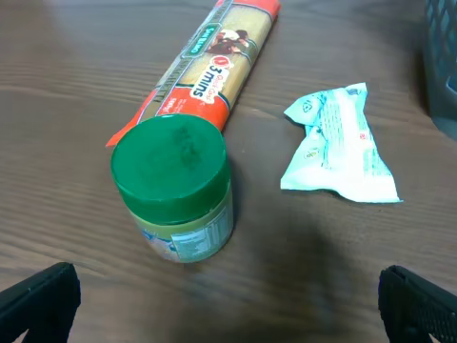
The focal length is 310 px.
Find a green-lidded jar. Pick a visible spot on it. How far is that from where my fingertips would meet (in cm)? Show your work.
Where the fingertips would meet: pixel (224, 281), depth ≈ 9.5 cm
Green-lidded jar: pixel (169, 158), depth ≈ 17.1 cm
Ahead = object depth - fingertip depth = 17.1 - 9.5 = 7.6 cm
Right of the fingertips ≈ -3.1 cm
Down from the fingertips ≈ -4.1 cm
Straight-line distance = √(ahead² + right² + down²) = √(7.6² + (-3.1)² + (-4.1)²) = 9.2 cm
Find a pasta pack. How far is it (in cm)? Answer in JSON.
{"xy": [199, 86], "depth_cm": 28.8}
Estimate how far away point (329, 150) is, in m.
0.226
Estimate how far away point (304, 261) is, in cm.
21.4
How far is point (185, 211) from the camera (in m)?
0.164
